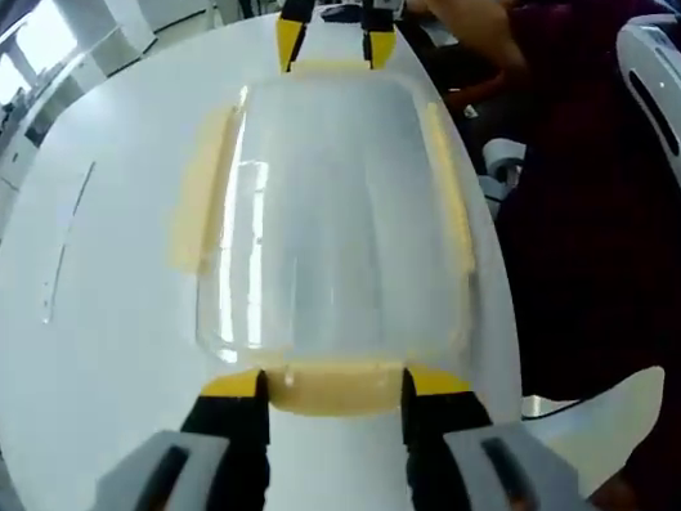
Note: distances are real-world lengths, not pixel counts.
Measured point to point, the spot at pixel (361, 174) and the spot at pixel (173, 161) are 24.0 centimeters apart.
Measured point to point, the spot at pixel (143, 277) and the spot at pixel (359, 281) are 21.6 centimeters apart.
Measured point to point, the spot at pixel (182, 370) and the spot at pixel (359, 350) are 15.3 centimeters apart.
The difference in camera distance, the spot at pixel (143, 277) minus the spot at pixel (359, 350), is 5.2 centimeters.
The nearer to the camera, of the spot at pixel (173, 161) and the spot at pixel (182, 370), is the spot at pixel (182, 370).
The range from the camera to the spot at pixel (488, 340) is 18.4 centimeters.
From where the picture was taken, the spot at pixel (361, 174) is about 20.4 centimeters away.
In this image, the depth of the spot at pixel (359, 281) is roughly 18.3 centimeters.
